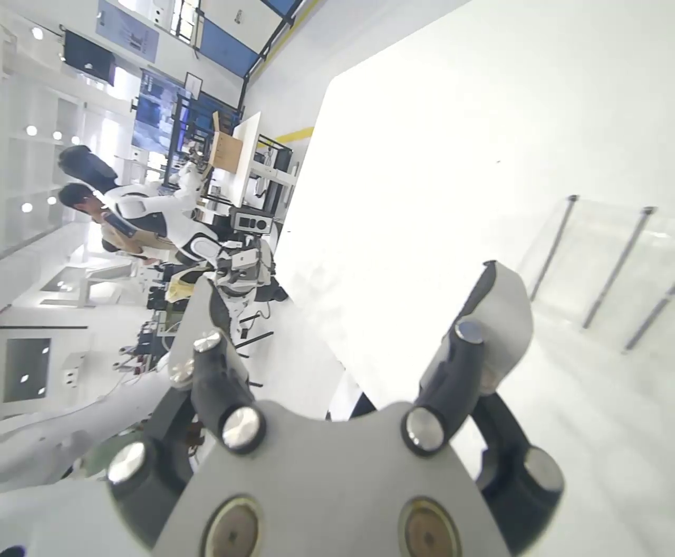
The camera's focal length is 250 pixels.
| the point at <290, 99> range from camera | 2.64 m. |
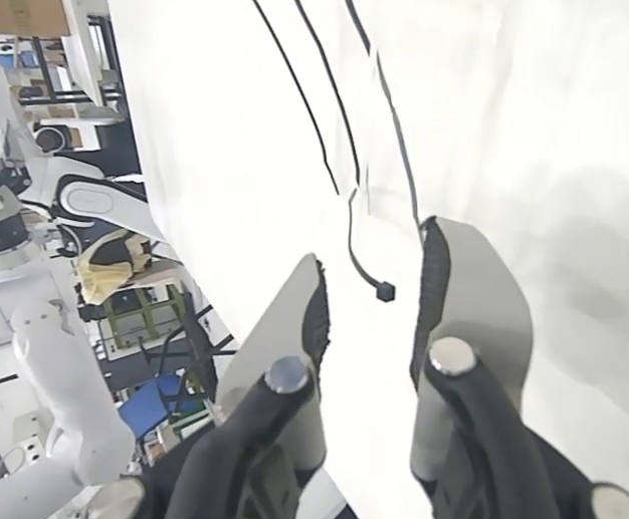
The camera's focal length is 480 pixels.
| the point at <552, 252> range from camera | 0.13 m. |
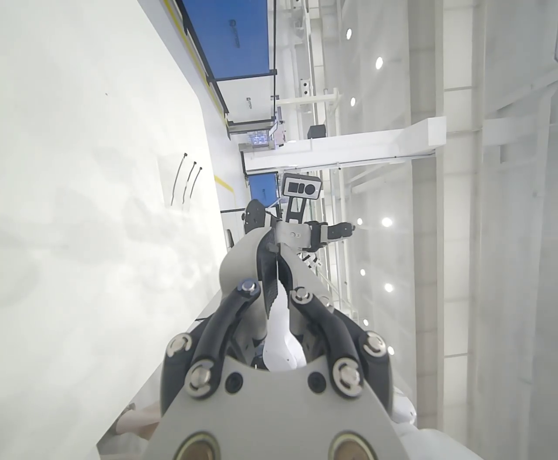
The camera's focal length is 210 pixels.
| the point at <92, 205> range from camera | 0.21 m. |
